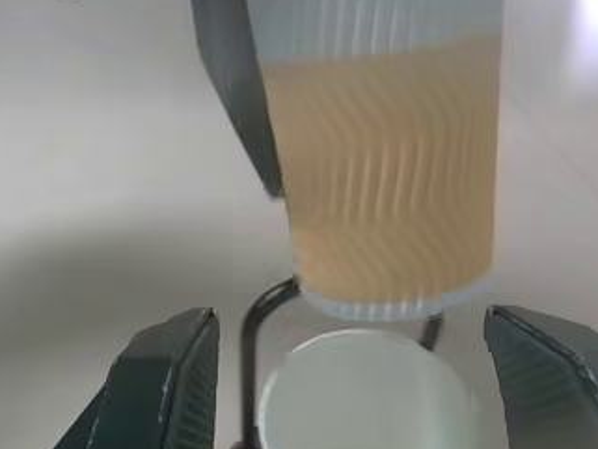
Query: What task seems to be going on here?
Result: A gripper seems to be handling a rounded whitish object, though the exact task isn't clear.
Query: Find the depth of the surface at (x=95, y=198).
Result: roughly 432 mm
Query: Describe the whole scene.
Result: A blurry close-up shows a ribbed object with a tan band and pale ends against a light grey surface. Below it are a dark bent wire and a rounded whitish object, with dark gripper fingers at the lower left and right. Another dark, pointed piece runs along the ribbed object's left side.
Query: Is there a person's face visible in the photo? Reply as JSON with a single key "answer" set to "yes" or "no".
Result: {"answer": "no"}
Query: camera to the point seen at (x=384, y=135) distance pls
Result: roughly 182 mm
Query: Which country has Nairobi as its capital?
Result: Nairobi is the capital of Kenya.
Query: which one closer to camera, the surface at (x=403, y=153) or the surface at (x=582, y=189)?
Result: the surface at (x=403, y=153)
